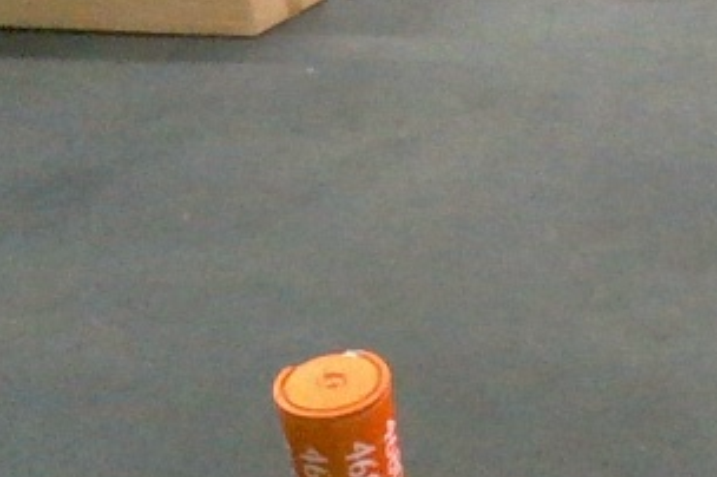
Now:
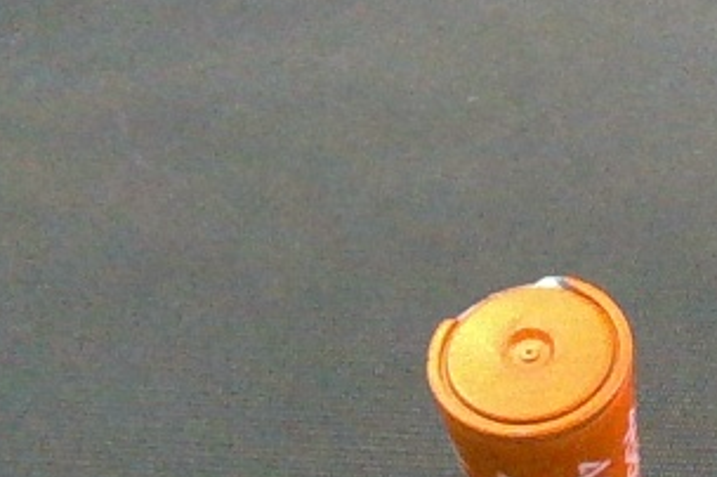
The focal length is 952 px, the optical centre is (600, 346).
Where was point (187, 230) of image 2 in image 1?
[124, 363]
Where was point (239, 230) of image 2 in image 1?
[161, 364]
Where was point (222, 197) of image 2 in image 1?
[152, 345]
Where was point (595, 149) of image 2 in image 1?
[419, 325]
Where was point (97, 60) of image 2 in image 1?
[66, 259]
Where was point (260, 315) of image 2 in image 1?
[171, 413]
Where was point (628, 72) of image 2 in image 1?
[451, 280]
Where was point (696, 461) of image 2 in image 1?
out of view
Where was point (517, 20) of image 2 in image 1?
[380, 246]
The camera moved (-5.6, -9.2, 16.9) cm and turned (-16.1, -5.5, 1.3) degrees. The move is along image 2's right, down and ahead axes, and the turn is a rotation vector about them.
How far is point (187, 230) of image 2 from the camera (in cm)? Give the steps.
Match in image 1: (124, 363)
Lens distortion: small
Without the rotation = (124, 363) rotated by (16.1, 5.5, -1.3) degrees = (218, 104)
Parallax in y = 104 - 230 = -126 px
Pixels from centre = 104 - 346 = -242 px
Depth = (focal length * move down - pixels from centre * move ahead) / parallax = (952 * (-9.2) - (-242) * 16.9) / (-126) = (-8758.4 - (-4089.8)) / (-126) = -4668.6 / (-126) = 37.1 cm
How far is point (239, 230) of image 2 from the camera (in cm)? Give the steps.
Match in image 1: (161, 364)
Lens distortion: small
Without the rotation = (161, 364) rotated by (16.1, 5.5, -1.3) degrees = (253, 104)
Parallax in y = 104 - 230 = -126 px
Pixels from centre = 104 - 346 = -242 px
Depth = (focal length * move down - pixels from centre * move ahead) / parallax = (952 * (-9.2) - (-242) * 16.9) / (-126) = (-8758.4 - (-4089.8)) / (-126) = -4668.6 / (-126) = 37.1 cm
